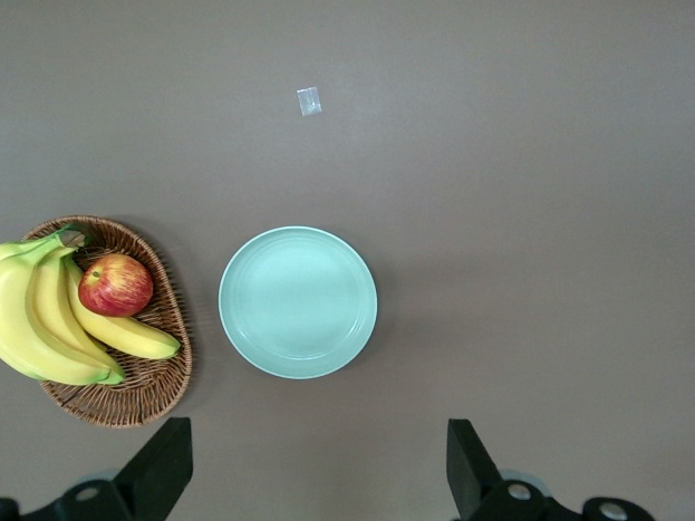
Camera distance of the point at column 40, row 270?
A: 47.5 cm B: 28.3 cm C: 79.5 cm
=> A
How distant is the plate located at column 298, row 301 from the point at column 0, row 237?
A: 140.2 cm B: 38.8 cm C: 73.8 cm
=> B
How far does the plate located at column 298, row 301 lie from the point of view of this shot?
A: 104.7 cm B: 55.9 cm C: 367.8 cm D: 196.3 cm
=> B
